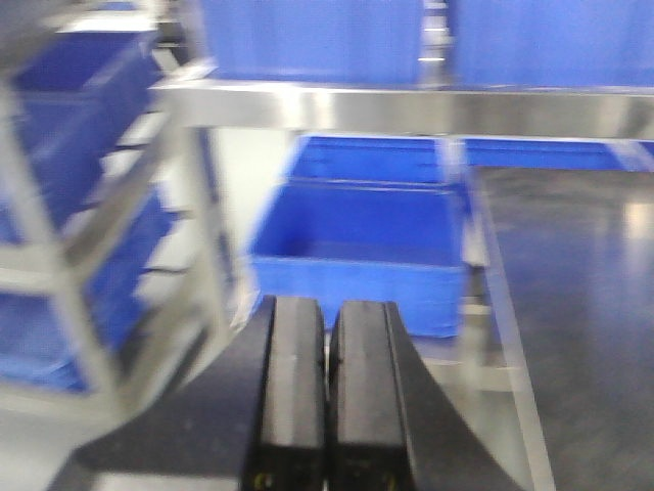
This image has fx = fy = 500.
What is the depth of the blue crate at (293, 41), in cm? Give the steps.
Actual size ≈ 28.5 cm
Opposite edges: (205, 41), (420, 41)
Size in the image = 420 - 205 = 215 px
Distance = focal length * actual size / size in the image = 500 * 28.5 / 215 = 66.3 cm
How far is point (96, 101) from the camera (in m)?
0.91
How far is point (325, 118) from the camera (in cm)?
67.0
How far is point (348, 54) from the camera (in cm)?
65.7
